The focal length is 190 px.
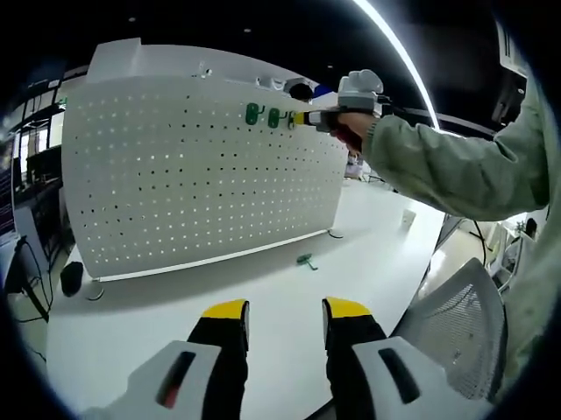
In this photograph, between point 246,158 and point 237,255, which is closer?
point 246,158

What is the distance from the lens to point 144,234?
26.8cm

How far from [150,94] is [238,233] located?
33.4 centimetres

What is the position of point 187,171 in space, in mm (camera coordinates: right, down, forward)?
(-167, -75, 285)

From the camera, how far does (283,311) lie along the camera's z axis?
0.286 meters

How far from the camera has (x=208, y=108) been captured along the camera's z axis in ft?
0.860

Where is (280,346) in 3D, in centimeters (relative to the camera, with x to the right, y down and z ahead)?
(-0.4, 19.2, 22.1)

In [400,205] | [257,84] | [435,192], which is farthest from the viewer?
[257,84]

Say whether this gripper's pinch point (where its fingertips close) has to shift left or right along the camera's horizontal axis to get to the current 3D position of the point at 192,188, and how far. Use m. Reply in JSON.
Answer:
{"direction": "left", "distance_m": 0.161}

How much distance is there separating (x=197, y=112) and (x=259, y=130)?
12.8 cm

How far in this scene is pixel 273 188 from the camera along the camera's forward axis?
0.414 m

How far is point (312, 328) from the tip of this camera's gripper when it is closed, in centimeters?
19.6

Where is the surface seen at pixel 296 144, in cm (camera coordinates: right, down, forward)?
(3.0, -16.0, 40.7)

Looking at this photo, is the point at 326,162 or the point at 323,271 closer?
the point at 323,271

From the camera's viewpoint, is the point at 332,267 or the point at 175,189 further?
the point at 332,267

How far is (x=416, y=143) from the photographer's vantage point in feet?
0.623

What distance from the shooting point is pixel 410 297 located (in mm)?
328

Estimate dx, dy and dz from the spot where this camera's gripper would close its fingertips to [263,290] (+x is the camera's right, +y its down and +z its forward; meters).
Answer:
(-0.036, 0.094, 0.207)

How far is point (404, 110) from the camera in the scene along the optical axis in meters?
3.682

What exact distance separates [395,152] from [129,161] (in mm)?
397

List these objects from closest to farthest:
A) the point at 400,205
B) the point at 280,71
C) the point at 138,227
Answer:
1. the point at 138,227
2. the point at 400,205
3. the point at 280,71

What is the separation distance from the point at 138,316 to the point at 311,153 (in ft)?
1.664

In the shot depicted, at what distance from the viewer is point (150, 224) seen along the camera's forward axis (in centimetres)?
27.1

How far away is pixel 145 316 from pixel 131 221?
16.4 centimetres

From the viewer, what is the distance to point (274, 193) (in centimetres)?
42.3

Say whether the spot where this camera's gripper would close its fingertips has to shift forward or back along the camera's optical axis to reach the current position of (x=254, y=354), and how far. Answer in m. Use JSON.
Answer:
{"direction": "forward", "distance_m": 0.076}

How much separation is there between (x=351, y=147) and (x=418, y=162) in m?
0.131
